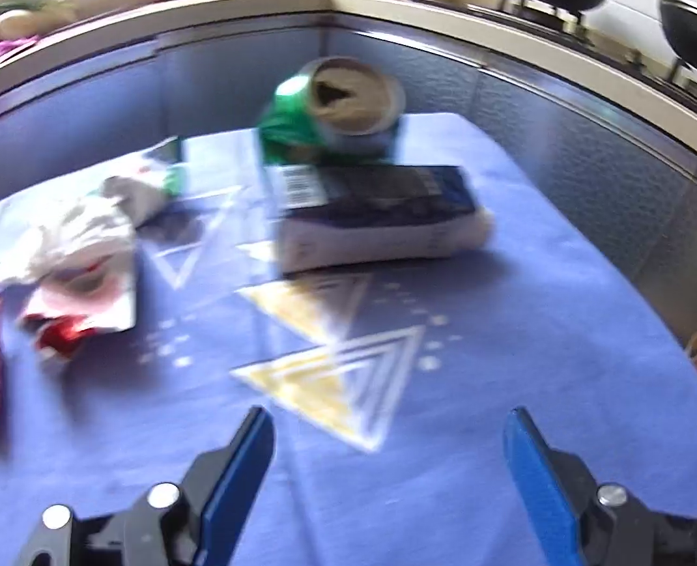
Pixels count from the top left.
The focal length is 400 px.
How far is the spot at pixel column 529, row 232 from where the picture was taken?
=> The distance from the camera to the spot at pixel column 529, row 232 is 27.0 centimeters.
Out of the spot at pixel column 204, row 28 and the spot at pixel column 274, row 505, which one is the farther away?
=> Of the spot at pixel column 204, row 28 and the spot at pixel column 274, row 505, the more remote from the camera is the spot at pixel column 204, row 28.
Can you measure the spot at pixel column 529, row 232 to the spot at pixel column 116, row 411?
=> A string stretched from the spot at pixel column 529, row 232 to the spot at pixel column 116, row 411 would measure 28.6 centimeters.
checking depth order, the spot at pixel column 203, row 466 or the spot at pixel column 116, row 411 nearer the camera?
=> Of the spot at pixel column 203, row 466 and the spot at pixel column 116, row 411, the shallower in depth is the spot at pixel column 203, row 466.
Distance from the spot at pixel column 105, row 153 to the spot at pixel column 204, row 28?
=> The distance separating the spot at pixel column 204, row 28 and the spot at pixel column 105, row 153 is roughly 28.0 centimeters.
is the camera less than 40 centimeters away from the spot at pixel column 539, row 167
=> No
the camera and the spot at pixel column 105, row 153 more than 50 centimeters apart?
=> Yes
